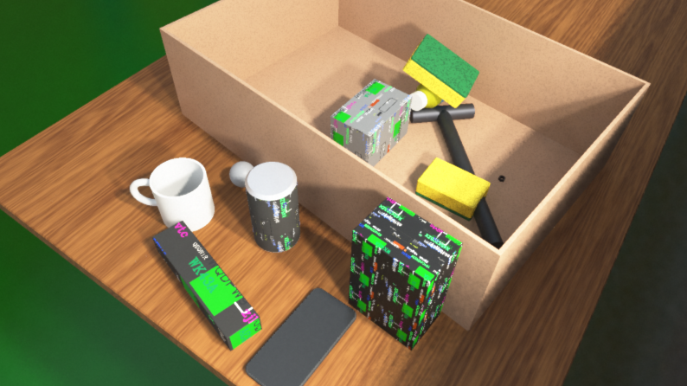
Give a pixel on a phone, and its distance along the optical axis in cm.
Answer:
(300,344), 65.5 cm

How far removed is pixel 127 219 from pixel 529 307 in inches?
22.73

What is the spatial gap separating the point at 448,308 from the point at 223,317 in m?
0.281

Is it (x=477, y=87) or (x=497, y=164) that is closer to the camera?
(x=497, y=164)

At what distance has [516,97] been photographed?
913 millimetres

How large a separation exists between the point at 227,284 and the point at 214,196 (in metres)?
0.186

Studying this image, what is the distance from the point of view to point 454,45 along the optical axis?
94.3cm

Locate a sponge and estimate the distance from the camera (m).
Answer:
(452, 188), 0.789 m

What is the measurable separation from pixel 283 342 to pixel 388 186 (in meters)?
0.231

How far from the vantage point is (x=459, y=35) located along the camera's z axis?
0.923 metres

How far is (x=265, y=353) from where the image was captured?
647 mm

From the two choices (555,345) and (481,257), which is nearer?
(481,257)

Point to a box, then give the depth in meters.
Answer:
(372, 121), 0.810 meters

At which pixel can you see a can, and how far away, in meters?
(273, 206), 0.671 meters

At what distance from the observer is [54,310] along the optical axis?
1713 mm

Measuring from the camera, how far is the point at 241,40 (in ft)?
3.091

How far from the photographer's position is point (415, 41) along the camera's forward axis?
1.002m

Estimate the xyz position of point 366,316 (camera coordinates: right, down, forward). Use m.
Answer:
(0.029, 0.158, 0.688)

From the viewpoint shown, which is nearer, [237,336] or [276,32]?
[237,336]

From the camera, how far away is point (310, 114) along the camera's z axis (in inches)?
37.01

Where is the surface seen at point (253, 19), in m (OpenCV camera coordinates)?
(-0.159, -0.304, 0.936)
